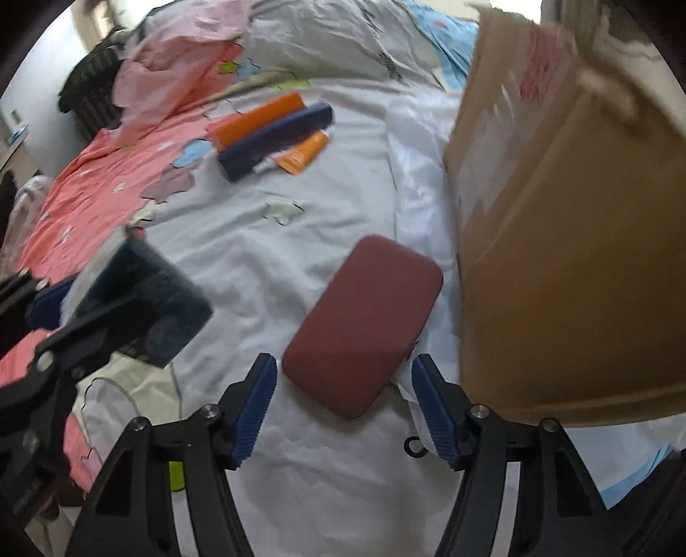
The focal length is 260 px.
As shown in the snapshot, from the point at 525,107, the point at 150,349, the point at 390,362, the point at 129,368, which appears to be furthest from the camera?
the point at 129,368

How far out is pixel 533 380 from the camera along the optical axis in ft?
0.240

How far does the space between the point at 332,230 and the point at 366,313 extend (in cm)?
7.7

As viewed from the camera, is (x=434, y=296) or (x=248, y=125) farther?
(x=248, y=125)

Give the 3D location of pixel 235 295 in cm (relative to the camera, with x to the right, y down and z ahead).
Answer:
(-7.8, 0.2, 17.8)

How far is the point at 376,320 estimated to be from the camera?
5.51 inches

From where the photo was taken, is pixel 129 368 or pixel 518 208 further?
pixel 129 368

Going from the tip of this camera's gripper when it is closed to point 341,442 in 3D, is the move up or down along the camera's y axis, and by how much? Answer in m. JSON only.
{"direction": "down", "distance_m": 0.050}

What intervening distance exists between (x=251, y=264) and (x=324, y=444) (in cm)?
13.1

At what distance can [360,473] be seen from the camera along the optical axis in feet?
0.416

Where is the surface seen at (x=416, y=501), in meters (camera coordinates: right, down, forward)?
(0.043, 0.123, 0.115)

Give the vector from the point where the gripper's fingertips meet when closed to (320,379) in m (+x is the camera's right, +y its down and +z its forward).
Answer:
(-0.014, 0.009, 0.005)

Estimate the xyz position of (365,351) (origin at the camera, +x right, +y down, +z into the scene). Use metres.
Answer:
(0.011, 0.030, 0.135)

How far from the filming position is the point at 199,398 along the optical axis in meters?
0.151

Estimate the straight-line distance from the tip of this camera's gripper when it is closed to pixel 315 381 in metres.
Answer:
0.020

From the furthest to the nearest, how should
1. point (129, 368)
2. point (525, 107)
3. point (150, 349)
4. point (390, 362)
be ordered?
point (129, 368), point (390, 362), point (150, 349), point (525, 107)

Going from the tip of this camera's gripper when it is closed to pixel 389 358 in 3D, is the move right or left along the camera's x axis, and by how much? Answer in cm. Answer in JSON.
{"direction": "right", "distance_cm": 2.2}

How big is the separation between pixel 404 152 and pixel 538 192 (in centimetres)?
17.5

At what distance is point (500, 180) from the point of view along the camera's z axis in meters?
0.098

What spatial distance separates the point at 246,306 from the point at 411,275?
112 mm

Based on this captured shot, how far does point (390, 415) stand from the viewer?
140mm

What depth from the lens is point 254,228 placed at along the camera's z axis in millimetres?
198

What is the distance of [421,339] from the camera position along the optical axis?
14.6 centimetres

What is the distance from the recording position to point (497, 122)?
0.302 ft

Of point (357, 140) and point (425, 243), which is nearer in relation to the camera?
point (425, 243)

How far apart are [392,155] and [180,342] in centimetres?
22.8

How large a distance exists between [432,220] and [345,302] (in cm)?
8.8
